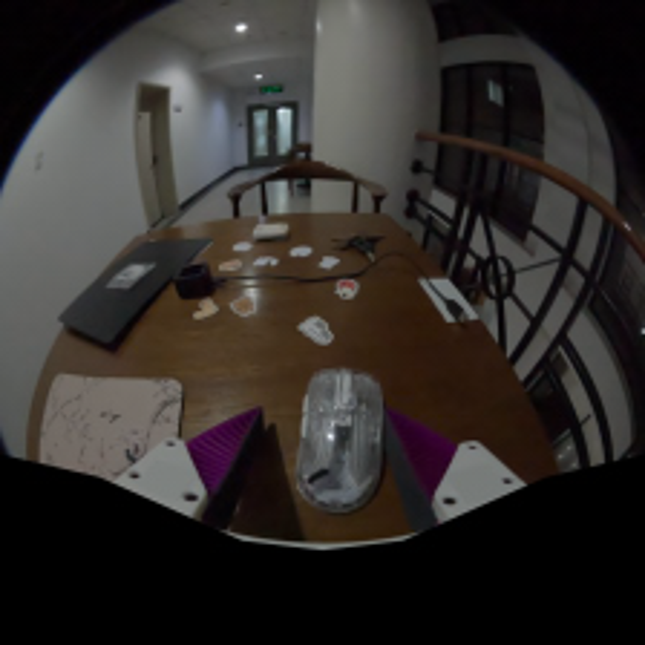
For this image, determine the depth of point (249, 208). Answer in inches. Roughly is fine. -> I'd say 118 in.
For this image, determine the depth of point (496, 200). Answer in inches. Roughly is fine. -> I'd say 134 in.
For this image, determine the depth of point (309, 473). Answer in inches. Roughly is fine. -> I'd say 6 in.
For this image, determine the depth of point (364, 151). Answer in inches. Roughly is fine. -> I'd say 47 in.
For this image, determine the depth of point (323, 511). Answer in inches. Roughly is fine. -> I'd say 6 in.
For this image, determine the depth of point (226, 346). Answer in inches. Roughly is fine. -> I'd say 10 in.
